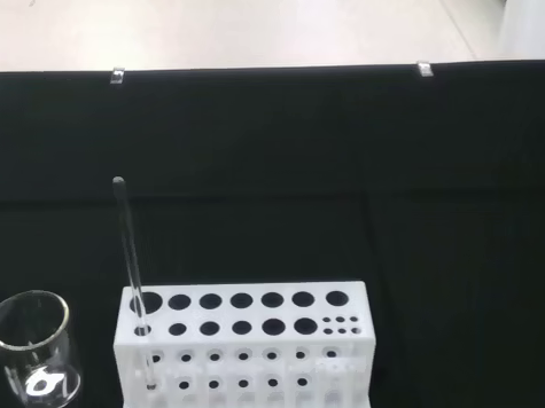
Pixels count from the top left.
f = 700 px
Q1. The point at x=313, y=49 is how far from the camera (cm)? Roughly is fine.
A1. 292 cm

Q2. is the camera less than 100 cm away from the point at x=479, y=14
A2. no

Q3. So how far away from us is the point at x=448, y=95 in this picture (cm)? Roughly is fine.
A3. 110 cm

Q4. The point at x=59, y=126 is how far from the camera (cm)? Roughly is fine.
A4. 102 cm

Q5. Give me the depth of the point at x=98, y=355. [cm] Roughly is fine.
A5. 70 cm

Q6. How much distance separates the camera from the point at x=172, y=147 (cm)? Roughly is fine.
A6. 98 cm

